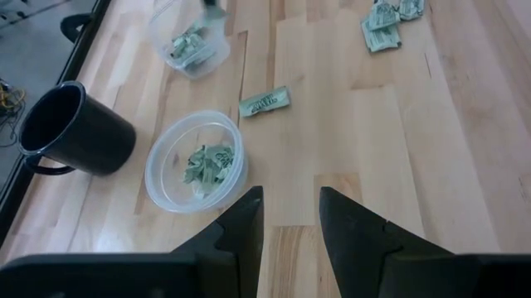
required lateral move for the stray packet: Left.
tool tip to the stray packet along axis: 0.222m.
